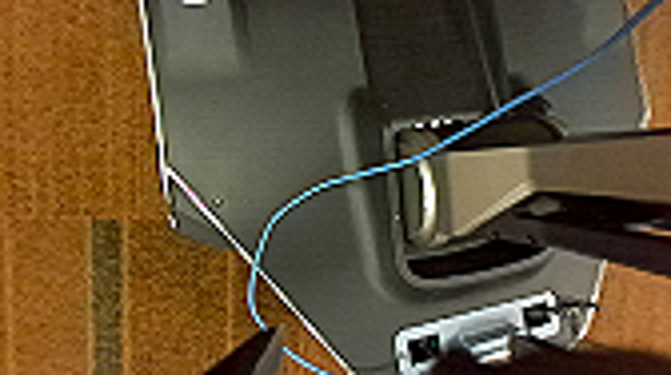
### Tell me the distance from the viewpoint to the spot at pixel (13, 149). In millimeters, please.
579 mm

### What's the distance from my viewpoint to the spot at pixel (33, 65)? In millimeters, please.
577 mm

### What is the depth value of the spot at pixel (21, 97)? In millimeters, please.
576 mm

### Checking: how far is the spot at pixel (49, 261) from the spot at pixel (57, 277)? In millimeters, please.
30 mm

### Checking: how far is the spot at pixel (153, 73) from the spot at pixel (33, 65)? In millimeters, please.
378 mm

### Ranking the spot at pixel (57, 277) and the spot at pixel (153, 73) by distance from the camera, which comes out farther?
the spot at pixel (57, 277)

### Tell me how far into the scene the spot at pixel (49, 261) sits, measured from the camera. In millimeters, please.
604 mm

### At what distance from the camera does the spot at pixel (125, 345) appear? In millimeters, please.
642 mm

